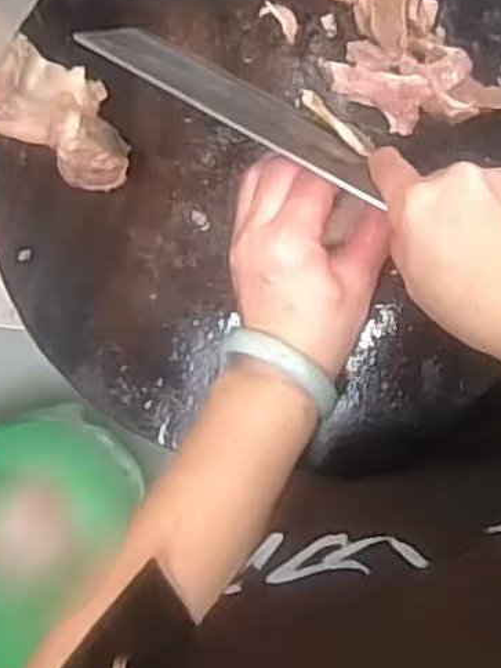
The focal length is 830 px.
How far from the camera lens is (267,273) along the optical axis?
401 millimetres

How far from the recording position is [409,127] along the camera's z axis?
451 mm

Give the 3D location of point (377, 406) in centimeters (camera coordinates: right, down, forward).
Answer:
(7.2, 3.8, 47.5)

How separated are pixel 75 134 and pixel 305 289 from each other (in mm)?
141

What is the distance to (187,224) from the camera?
1.559ft

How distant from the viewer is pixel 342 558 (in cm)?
30.2

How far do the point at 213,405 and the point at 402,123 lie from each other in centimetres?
18.3

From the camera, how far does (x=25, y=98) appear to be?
17.85 inches

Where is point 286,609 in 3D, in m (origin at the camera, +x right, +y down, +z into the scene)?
(0.013, 0.083, 0.278)

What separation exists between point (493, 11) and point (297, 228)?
0.175 metres

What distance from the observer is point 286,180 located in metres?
0.407

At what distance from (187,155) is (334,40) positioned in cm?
10.6

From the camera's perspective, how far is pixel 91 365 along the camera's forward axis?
49.1cm

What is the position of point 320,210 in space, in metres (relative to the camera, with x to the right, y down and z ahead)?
(0.034, -0.061, 0.398)

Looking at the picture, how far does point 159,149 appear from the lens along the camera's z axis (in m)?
0.474

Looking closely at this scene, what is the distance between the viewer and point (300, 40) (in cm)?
45.0

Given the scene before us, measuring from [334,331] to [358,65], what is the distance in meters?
0.155
